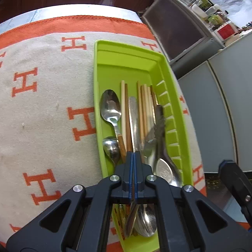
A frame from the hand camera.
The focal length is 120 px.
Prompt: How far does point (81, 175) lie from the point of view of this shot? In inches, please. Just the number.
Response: 5

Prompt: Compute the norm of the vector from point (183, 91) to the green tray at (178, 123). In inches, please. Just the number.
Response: 21

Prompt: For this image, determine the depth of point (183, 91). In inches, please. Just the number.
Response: 23

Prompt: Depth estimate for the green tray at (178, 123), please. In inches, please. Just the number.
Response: 6

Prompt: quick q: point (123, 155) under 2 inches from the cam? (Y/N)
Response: N

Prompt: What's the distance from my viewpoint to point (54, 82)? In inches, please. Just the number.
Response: 6

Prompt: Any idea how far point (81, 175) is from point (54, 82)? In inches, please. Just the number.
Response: 5

